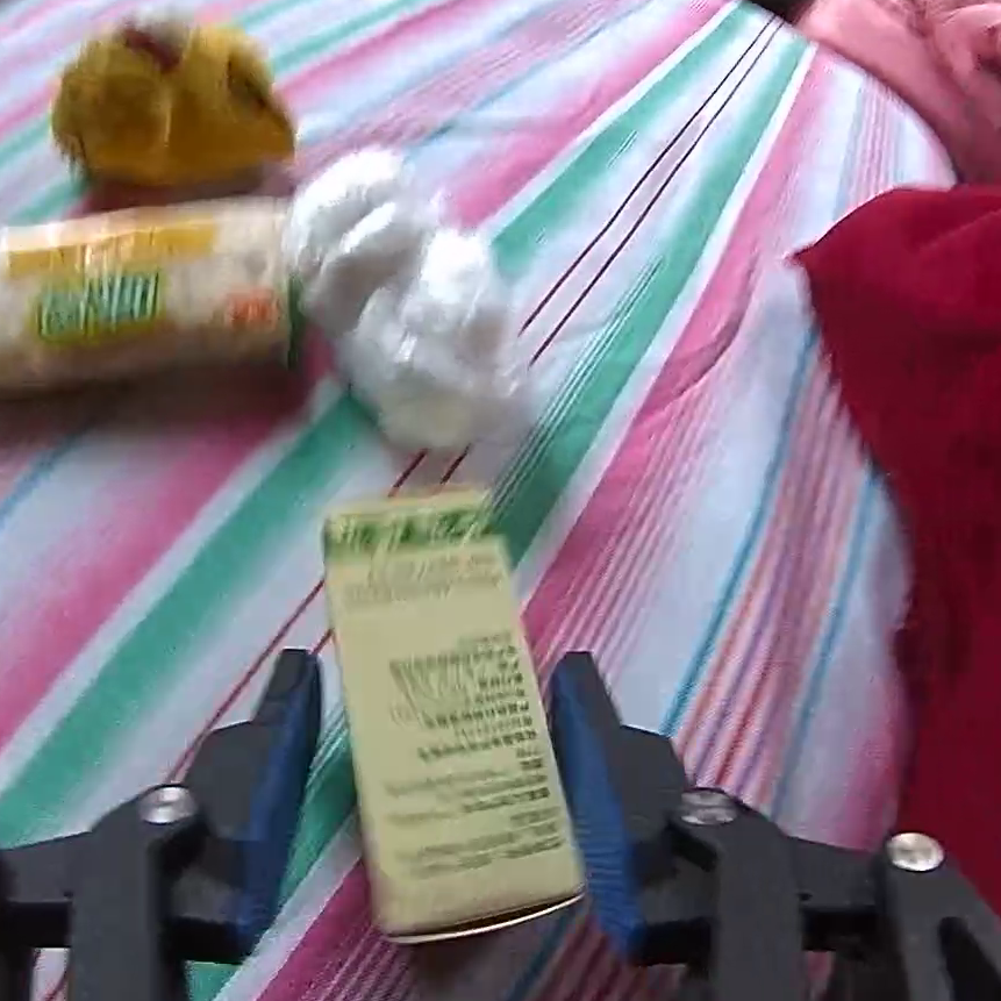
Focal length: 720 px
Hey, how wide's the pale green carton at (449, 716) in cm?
3.1
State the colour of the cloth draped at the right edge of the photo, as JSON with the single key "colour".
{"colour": "red"}
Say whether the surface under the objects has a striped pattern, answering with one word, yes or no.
Yes
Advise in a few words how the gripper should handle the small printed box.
Grip its sides gently, avoid crushing
